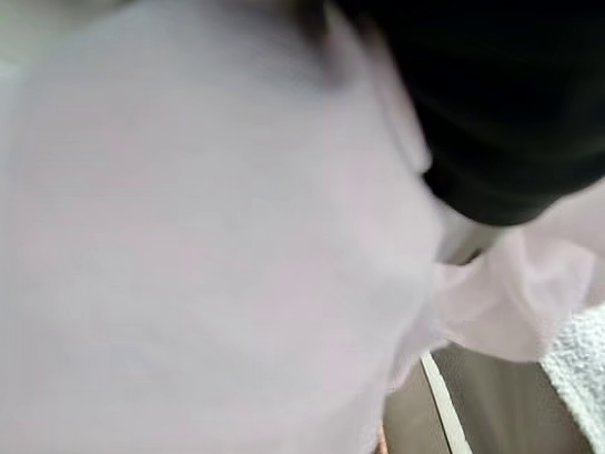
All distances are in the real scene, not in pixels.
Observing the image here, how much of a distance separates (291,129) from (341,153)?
0.035 feet

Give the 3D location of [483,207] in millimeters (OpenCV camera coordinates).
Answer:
(42, -5, 78)

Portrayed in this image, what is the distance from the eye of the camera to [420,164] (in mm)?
74

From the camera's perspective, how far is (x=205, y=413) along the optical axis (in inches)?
2.65

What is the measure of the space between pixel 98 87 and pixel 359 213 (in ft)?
0.182

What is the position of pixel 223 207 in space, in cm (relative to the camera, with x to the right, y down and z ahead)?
(-1.5, -0.4, 6.7)

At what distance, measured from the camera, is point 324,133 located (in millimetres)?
67

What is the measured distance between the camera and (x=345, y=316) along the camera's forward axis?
0.077m

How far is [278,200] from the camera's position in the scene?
0.068 metres

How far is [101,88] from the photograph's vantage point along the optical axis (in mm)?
70

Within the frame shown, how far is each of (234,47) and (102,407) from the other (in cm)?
7.1

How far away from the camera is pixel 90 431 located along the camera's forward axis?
0.214 feet

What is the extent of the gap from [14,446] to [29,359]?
16mm

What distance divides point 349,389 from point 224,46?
0.078 m

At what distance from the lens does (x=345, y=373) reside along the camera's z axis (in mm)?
79

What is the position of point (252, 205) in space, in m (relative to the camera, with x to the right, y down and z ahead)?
(-0.010, -0.004, 0.067)

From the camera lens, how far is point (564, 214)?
0.384ft

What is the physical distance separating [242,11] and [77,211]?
0.046 metres
